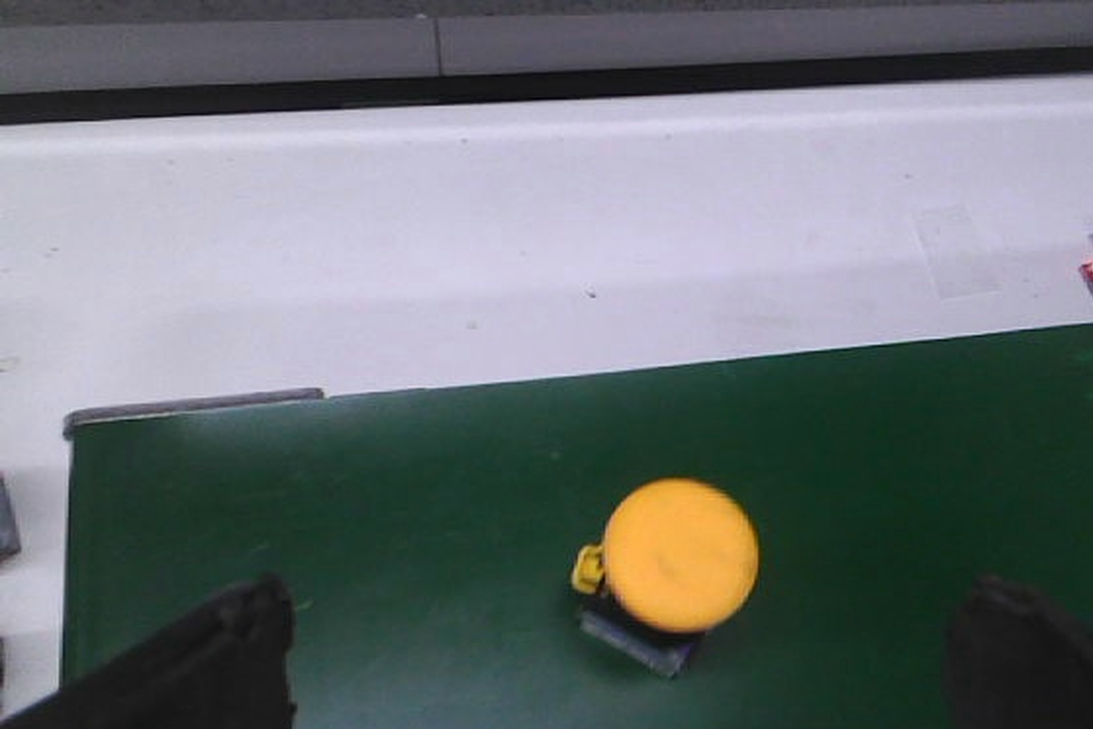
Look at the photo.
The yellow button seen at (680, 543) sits 0.26m from the camera.
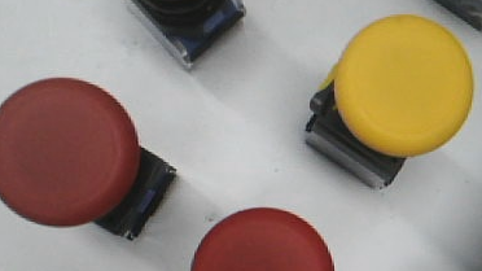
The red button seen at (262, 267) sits 0.17m from the camera.
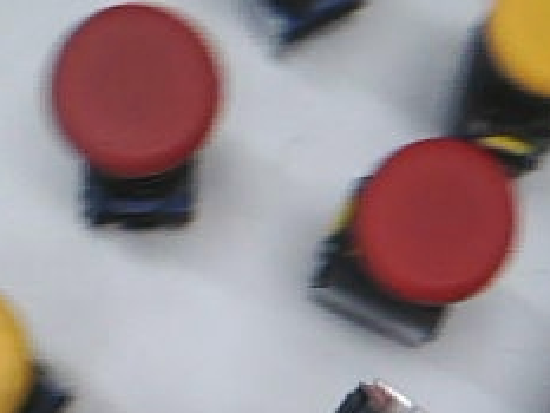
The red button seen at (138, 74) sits 0.25m from the camera.
